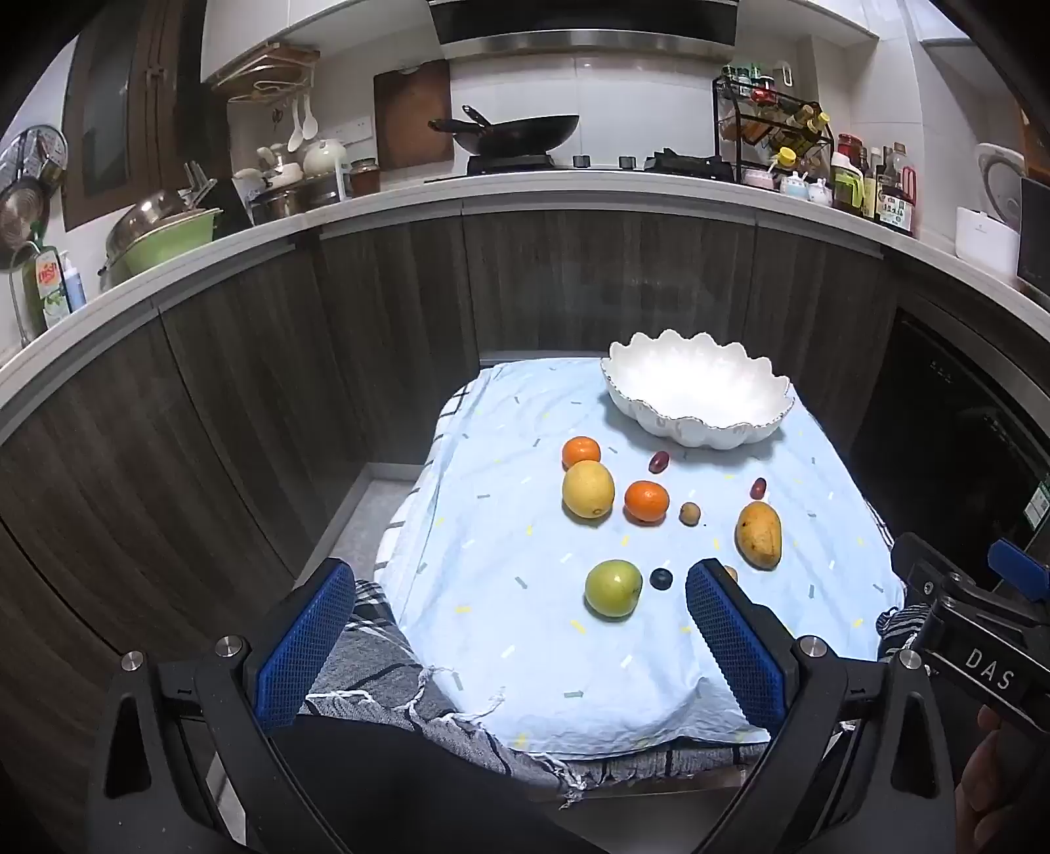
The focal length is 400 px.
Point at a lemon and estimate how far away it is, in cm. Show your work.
Location: (588, 491)
Opposite edges: (588, 460), (588, 518)
Span in pixels = 518 − 460 = 58 px
Actual span ≈ 5.9 cm
Distance from the camera = focal length × actual span / span in pixels = 400 × 5.9 / 58 = 40.7 cm
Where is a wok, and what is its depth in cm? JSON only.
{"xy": [516, 137], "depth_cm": 74.7}
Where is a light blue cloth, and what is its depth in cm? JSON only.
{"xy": [490, 564], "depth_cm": 36.9}
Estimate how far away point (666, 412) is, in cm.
55.5
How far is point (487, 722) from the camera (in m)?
0.249
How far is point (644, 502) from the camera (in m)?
0.387
